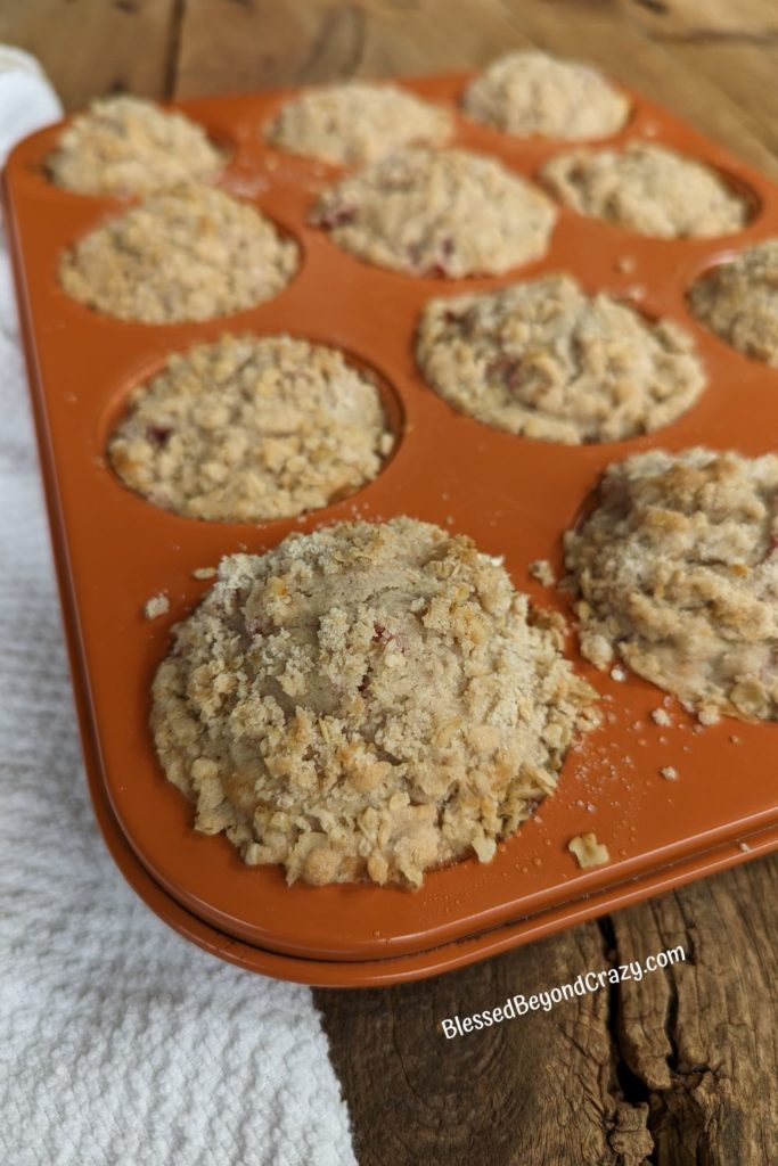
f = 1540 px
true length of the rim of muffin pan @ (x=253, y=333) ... 7.0 cm
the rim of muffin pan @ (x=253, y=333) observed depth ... 36.5 cm
